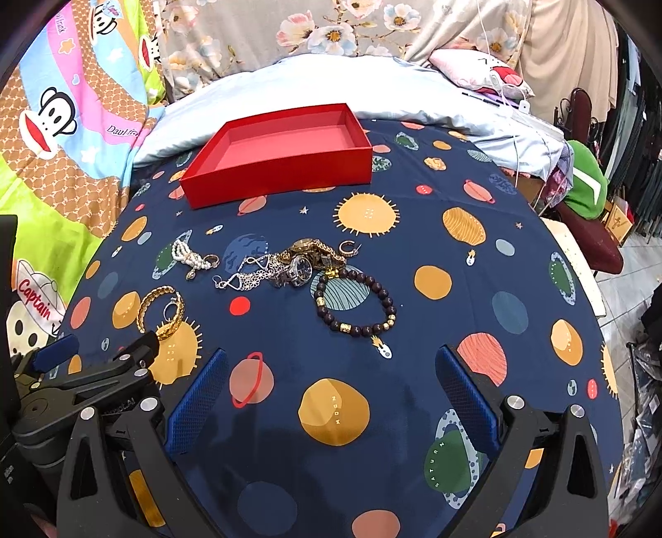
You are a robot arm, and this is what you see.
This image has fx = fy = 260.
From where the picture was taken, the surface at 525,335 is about 17.1 centimetres away.
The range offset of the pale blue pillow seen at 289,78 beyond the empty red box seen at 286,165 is 45.8 centimetres.
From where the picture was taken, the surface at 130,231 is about 29.8 centimetres away.
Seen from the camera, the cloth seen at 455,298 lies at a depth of 20.0 centimetres.
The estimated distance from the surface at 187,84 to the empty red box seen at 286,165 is 120.6 centimetres.
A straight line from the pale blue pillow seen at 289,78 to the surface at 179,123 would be 46.9 centimetres long.
